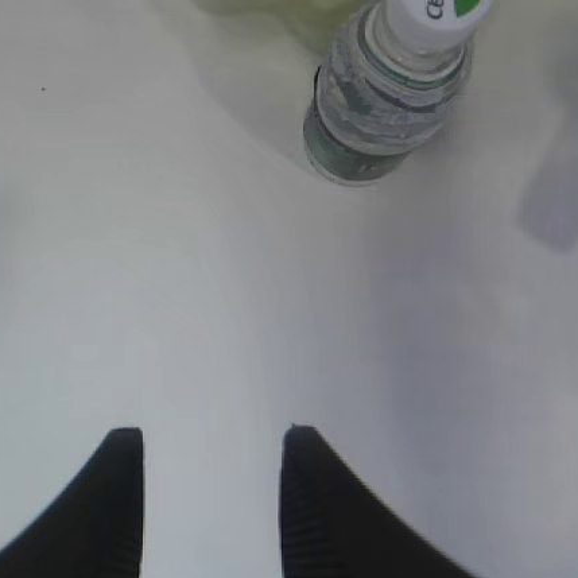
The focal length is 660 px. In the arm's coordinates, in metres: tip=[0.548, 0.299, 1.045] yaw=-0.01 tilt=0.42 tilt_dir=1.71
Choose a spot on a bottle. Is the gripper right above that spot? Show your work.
Bottle: pixel (391, 80)
Going straight down, the gripper lands at: (236, 383)
Gap right in the picture ≈ 0.060 m
Gap up in the picture ≈ 0.125 m
Picture right, in the arm's axes = (cos(yaw), sin(yaw)) = (cos(-0.01), sin(-0.01)) = (1.000, -0.010)
Picture up, in the arm's axes = (-sin(yaw), cos(yaw)) = (0.010, 1.000)
Move = gap right × picture right + gap up × picture up = 0.060 × (1.000, -0.010) + 0.125 × (0.010, 1.000) = (0.061, 0.124) m
Target = tip + move = (0.548, 0.299) + (0.061, 0.124) = (0.609, 0.423) m
Distance to move = √(0.061² + 0.124²) = 0.138 m
Lined up (within 0.02 m)? 0.138 ≥ 0.02, so no
